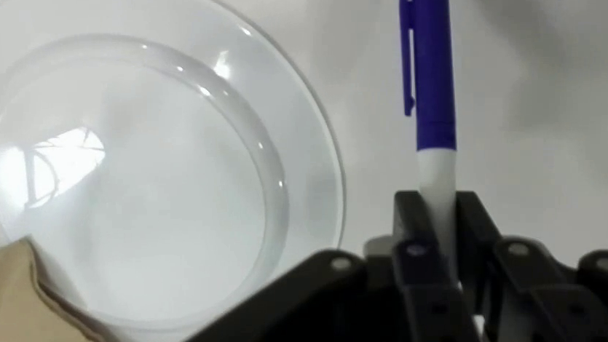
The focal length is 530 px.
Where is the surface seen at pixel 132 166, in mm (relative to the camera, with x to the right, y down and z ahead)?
(-73, -2, 235)

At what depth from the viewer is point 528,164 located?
21.0cm

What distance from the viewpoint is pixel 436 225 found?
155 mm

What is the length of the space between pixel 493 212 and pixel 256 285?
11.0 centimetres

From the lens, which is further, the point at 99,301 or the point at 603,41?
the point at 99,301

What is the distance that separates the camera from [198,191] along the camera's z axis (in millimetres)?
235

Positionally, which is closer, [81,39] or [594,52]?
[594,52]

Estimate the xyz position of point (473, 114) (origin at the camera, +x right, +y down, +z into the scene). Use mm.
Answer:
(67, -22, 206)

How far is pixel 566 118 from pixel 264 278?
5.70 inches

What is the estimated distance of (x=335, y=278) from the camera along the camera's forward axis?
11.4 cm

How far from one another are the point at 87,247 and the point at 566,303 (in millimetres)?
215

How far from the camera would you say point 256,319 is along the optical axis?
0.101 m

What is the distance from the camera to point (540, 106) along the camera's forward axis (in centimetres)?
20.1

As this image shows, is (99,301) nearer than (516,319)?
No

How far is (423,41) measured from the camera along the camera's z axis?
0.166 meters

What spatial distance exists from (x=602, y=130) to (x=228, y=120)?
0.148 m

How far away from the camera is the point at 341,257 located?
0.396ft

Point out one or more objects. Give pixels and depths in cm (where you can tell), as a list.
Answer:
- clear plate (129, 197)
- pen (434, 65): 16.4 cm
